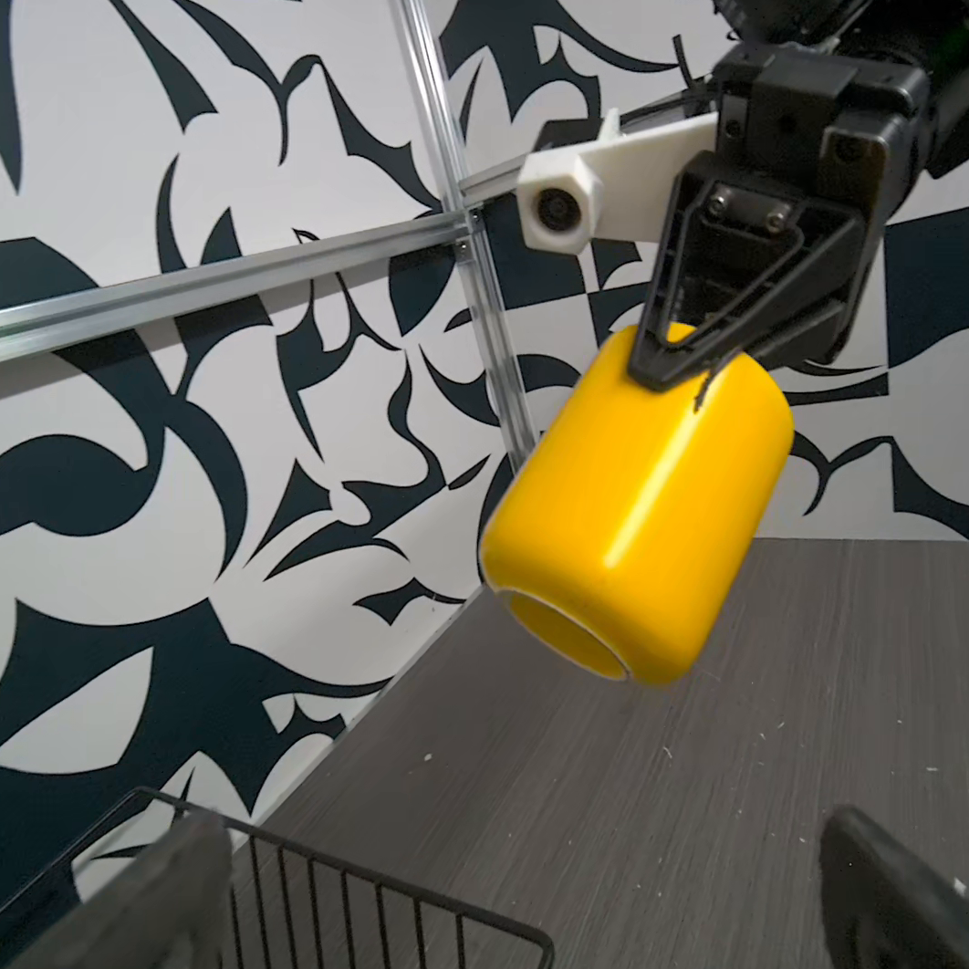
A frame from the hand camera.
<question>What direction, left or right, puts the gripper in line with the yellow mug?</question>
<answer>right</answer>
<question>Along the approach direction, how far must the gripper still advance to reach the yellow mug?</question>
<answer>approx. 9.9 centimetres</answer>
